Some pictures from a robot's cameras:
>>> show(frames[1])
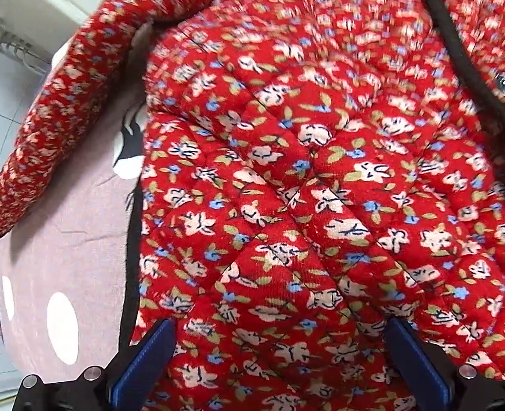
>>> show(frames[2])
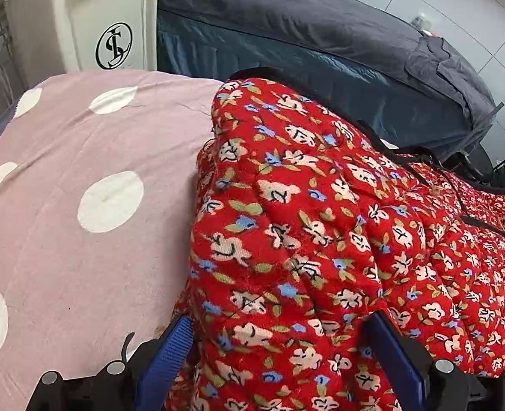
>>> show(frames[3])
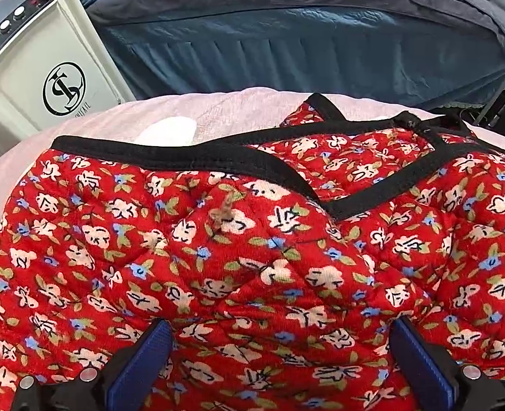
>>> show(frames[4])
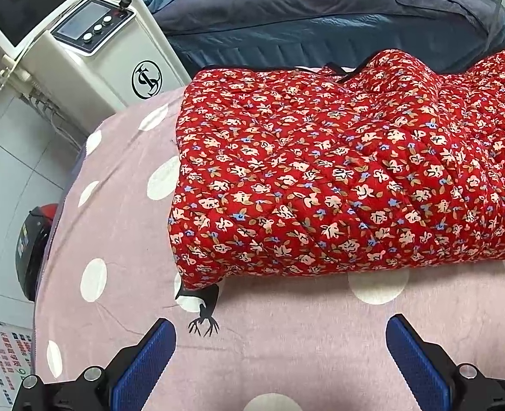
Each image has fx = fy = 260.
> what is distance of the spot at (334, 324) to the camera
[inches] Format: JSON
{"result_in": 10.3}
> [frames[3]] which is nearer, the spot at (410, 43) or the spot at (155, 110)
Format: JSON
{"result": "spot at (155, 110)"}
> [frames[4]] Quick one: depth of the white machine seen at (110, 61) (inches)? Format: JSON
{"result_in": 26.2}
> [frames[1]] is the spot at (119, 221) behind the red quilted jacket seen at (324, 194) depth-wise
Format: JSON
{"result": true}
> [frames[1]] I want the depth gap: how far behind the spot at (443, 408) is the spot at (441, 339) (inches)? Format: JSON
{"result_in": 2.2}
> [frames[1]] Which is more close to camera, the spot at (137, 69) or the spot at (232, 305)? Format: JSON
{"result": "spot at (232, 305)"}
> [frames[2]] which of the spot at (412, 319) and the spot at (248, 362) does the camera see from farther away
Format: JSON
{"result": "spot at (412, 319)"}
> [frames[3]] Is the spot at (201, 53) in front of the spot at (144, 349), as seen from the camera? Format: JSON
{"result": false}
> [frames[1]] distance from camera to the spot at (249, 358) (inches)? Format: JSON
{"result_in": 5.0}
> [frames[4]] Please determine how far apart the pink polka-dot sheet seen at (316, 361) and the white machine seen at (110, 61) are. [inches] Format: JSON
{"result_in": 36.7}
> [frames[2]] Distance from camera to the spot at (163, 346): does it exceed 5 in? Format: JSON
{"result": false}
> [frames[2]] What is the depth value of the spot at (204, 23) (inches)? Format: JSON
{"result_in": 35.1}
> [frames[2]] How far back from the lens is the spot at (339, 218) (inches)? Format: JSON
{"result_in": 4.1}
